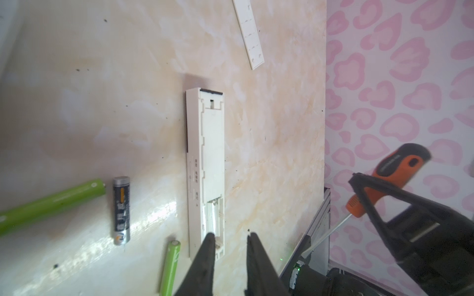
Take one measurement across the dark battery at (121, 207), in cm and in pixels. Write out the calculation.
Actual span ≈ 4.4 cm
Endpoints: (121, 176), (121, 244)
Apparent span = 244 − 176 = 68 px
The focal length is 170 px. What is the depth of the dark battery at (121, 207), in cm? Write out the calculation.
Depth = focal length × actual span / apparent span = 170 × 4.4 / 68 = 11.0 cm
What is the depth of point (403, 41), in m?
0.392
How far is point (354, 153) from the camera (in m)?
0.511
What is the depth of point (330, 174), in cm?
57.1
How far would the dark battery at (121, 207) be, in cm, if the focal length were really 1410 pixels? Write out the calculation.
Depth = focal length × actual span / apparent span = 1410 × 4.4 / 68 = 91.2 cm
